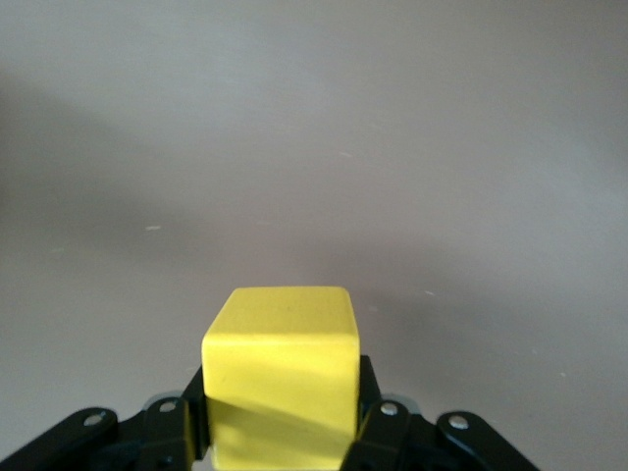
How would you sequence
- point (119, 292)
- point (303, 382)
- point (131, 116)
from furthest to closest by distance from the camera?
point (119, 292), point (131, 116), point (303, 382)

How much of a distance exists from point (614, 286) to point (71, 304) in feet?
1.697

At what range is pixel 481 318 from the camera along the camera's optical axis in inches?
13.88

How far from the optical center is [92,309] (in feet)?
1.240

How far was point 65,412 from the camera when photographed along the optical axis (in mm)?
406

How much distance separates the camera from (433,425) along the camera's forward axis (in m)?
0.113

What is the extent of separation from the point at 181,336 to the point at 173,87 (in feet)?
0.768

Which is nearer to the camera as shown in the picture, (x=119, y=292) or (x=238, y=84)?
(x=238, y=84)

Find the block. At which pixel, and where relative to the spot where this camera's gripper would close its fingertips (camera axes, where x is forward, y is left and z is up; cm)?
(282,371), offset (-4.2, 0.0, 1.7)

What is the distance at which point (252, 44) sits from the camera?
1.037ft

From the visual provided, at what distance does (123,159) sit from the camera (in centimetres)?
34.4

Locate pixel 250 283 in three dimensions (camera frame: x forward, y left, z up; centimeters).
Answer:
(36.1, 6.2, -4.4)

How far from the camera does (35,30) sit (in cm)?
32.5

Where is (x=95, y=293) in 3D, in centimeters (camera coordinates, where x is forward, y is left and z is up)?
(37.4, 21.9, -5.6)

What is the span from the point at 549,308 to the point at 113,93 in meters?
0.439

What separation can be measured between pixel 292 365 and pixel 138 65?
315 millimetres

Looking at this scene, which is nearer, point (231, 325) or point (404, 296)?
point (231, 325)

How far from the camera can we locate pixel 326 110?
323 mm
